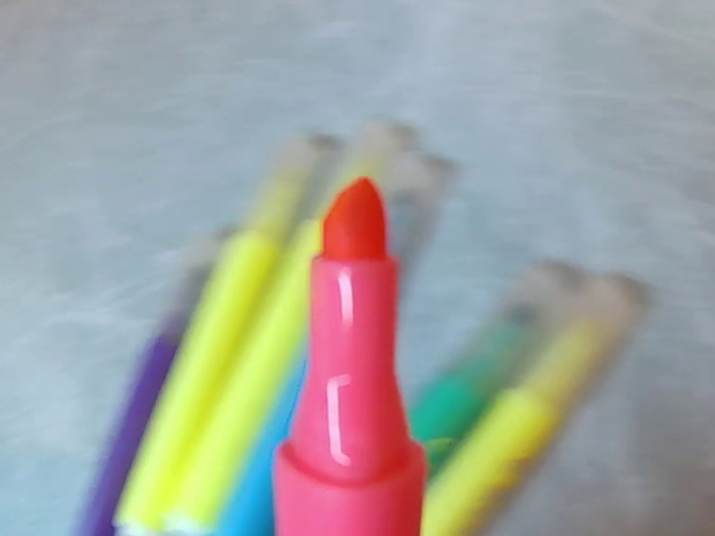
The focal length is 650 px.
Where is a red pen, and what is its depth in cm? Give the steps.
Location: (350, 469)
Opposite edges: (275, 483), (423, 483)
Size in the image = 423 - 275 = 148 px
Actual size ≈ 1.4 cm
Depth = focal length × actual size / size in the image = 650 × 1.4 / 148 = 6.1 cm
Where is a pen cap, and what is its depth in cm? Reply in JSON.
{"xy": [605, 313], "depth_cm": 15.8}
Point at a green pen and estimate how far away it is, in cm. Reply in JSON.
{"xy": [447, 408], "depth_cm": 15.6}
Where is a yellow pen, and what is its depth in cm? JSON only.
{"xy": [235, 289], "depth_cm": 18.5}
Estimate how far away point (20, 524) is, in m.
0.208
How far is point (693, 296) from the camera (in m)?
0.150
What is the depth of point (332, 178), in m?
0.198
